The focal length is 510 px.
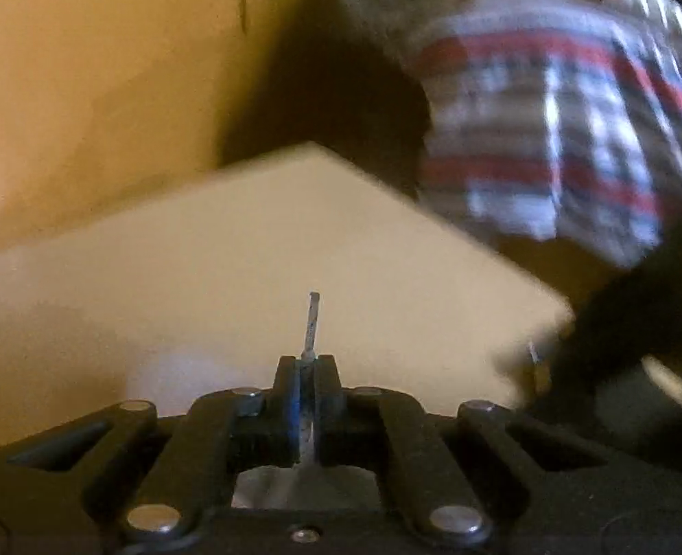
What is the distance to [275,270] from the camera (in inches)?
16.37

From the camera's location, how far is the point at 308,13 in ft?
3.512

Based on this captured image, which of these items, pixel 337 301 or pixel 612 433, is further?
pixel 337 301

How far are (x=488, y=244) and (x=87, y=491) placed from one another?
0.643m

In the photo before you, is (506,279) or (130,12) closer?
(506,279)

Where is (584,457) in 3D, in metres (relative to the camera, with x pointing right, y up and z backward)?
(0.040, -0.030, -0.073)

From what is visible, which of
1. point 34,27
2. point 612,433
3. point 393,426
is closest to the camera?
point 393,426

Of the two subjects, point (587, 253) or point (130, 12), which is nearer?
point (130, 12)

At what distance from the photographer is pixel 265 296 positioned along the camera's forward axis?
391 millimetres

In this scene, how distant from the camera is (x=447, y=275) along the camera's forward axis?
429 millimetres

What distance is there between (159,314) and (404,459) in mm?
325

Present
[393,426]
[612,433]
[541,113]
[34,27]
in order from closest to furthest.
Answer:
[393,426], [612,433], [34,27], [541,113]

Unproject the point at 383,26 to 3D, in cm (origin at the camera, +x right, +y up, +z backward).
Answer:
(9.7, 53.3, -99.6)

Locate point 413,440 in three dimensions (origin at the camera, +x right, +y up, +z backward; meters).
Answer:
(0.012, -0.027, -0.081)

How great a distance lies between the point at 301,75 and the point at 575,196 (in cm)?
74.7

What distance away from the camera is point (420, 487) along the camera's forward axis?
0.220 feet

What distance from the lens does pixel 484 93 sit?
57.2 centimetres

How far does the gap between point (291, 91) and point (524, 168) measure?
2.161 ft

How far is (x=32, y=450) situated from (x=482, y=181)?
613mm

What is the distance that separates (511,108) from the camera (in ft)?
1.855

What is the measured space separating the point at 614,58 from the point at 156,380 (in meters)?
0.591

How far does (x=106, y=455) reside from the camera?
7.1 cm

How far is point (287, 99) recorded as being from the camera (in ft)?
3.542
